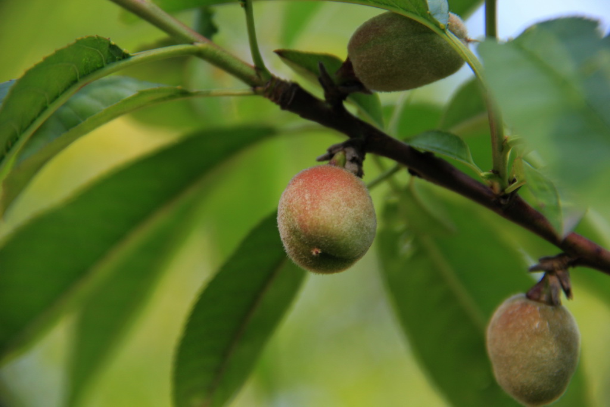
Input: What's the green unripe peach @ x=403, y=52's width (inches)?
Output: 0.7 inches
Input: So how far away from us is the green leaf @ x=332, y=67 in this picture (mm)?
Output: 249 millimeters
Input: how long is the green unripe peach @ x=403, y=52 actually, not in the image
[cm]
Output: 3.0 centimeters
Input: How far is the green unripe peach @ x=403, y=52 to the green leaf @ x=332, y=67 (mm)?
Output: 27 millimeters
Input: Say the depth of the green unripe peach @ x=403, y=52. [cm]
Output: 22.8 centimeters
